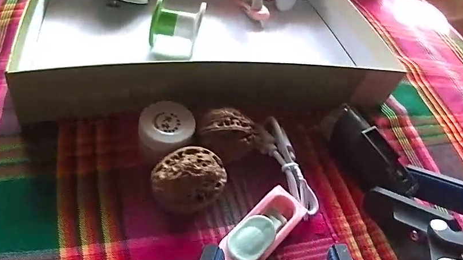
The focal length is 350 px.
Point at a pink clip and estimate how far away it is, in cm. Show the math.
Pixel: (279, 211)
Opposite edges: (241, 220), (273, 250)
Apparent span = sqrt((273 - 241)^2 + (250 - 220)^2) = 44 px
Actual span: about 1.8 cm
Depth = focal length * actual span / apparent span = 350 * 1.8 / 44 = 14.3 cm
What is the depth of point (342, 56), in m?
0.271
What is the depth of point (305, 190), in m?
0.172
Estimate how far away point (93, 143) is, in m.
0.157
